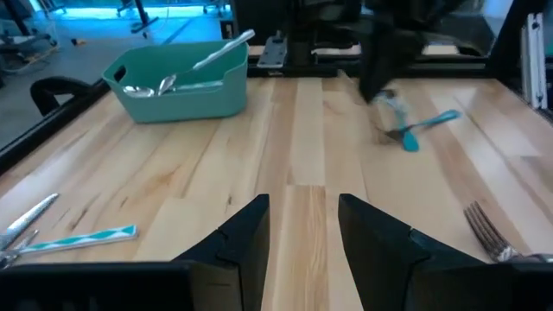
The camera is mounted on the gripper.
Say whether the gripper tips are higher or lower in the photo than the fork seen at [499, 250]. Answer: higher
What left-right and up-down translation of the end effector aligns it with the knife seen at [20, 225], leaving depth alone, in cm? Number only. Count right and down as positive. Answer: (-27.3, 10.4)
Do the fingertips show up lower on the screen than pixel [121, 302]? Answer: no
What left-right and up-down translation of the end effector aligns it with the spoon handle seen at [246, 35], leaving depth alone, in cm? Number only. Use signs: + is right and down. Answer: (-6.5, -8.7)
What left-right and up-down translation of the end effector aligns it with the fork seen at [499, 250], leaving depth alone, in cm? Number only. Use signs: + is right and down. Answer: (18.0, 10.1)
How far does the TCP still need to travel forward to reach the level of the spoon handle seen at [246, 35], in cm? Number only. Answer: 39.9
